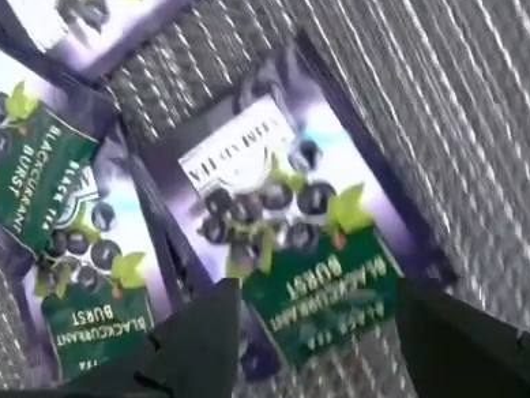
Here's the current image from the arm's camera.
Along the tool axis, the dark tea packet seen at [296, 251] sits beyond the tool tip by 2.1 centimeters.
